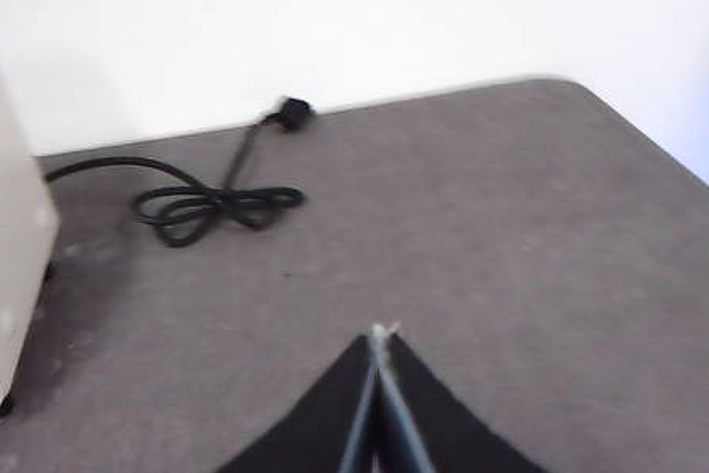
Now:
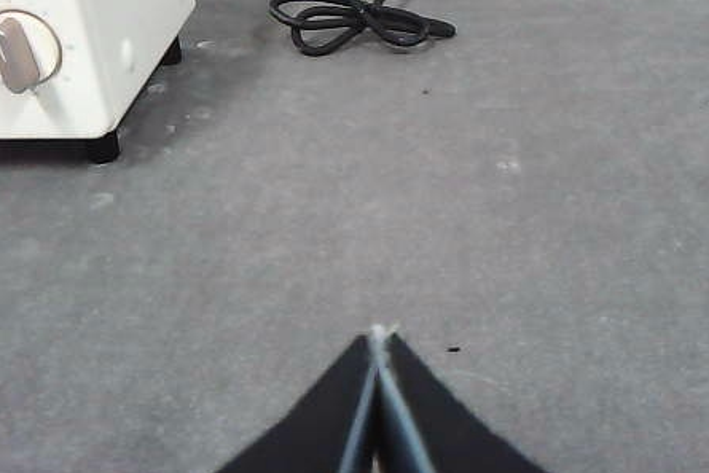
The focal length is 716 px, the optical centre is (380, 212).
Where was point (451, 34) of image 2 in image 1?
[301, 200]
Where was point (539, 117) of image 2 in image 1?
[386, 288]
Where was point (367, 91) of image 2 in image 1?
[234, 283]
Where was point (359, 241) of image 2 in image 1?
hidden
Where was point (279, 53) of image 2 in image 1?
[146, 249]
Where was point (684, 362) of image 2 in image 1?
out of view
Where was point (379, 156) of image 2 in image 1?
[255, 360]
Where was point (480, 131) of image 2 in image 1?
[338, 314]
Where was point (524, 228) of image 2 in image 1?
hidden
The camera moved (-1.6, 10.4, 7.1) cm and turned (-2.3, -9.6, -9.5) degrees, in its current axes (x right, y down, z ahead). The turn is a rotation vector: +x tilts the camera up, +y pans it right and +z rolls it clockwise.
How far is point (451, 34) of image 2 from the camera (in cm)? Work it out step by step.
In image 1: (301, 200)
Lens distortion: small
Without the rotation = (301, 200) rotated by (2.3, 9.6, 9.5) degrees = (426, 168)
Disparity in y = 168 - 34 = 134 px
Pixels from centre = 168 - 212 = -44 px
Depth = (focal length · move down - pixels from centre · move ahead) / disparity = (716 · 10.4 - (-44) · 7.1) / 134 = (7446.4 - (-312.4)) / 134 = 7758.8 / 134 = 57.9 cm
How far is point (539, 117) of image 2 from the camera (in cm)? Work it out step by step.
In image 1: (386, 288)
Lens distortion: small
Without the rotation = (386, 288) rotated by (2.3, 9.6, 9.5) degrees = (496, 270)
Disparity in y = 270 - 117 = 153 px
Pixels from centre = 270 - 212 = 58 px
Depth = (focal length · move down - pixels from centre · move ahead) / disparity = (716 · 10.4 - 58 · 7.1) / 153 = (7446.4 - 411.8) / 153 = 7034.6 / 153 = 46.0 cm
